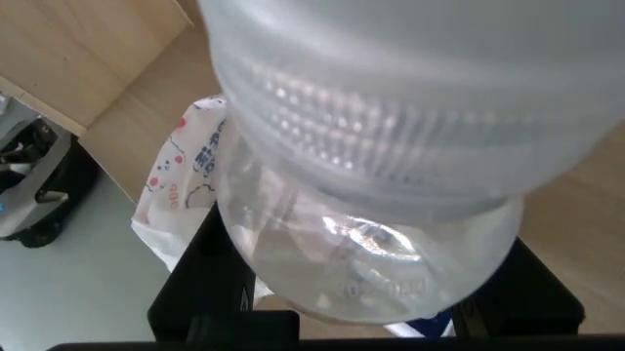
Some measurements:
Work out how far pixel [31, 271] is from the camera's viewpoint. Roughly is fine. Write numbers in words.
Five feet.
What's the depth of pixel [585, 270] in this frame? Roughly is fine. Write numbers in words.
One foot.
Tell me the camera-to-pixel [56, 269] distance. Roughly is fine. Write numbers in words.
Five feet.
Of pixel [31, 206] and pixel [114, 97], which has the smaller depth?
Pixel [114, 97].
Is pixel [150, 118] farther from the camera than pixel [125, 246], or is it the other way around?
Pixel [125, 246].
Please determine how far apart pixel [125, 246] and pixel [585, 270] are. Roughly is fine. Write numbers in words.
Five feet.
